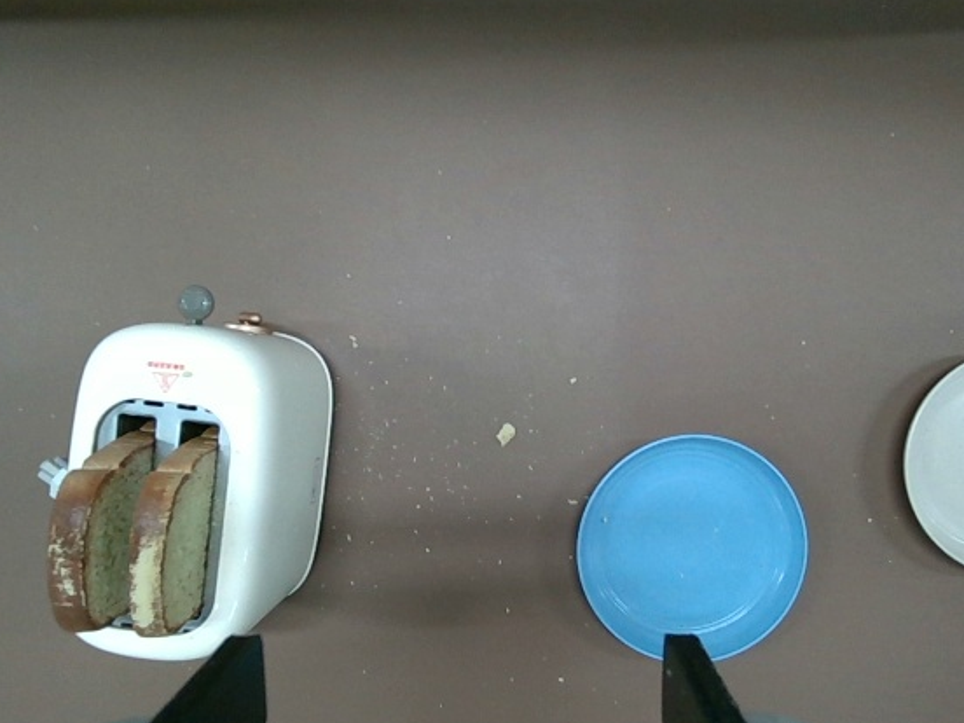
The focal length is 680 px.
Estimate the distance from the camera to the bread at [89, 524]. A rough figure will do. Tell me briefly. The depth of the bread at [89, 524] is 370 mm.
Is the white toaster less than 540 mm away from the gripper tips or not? Yes
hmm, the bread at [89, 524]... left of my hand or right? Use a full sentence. From the hand's current position, the bread at [89, 524] is to the left.
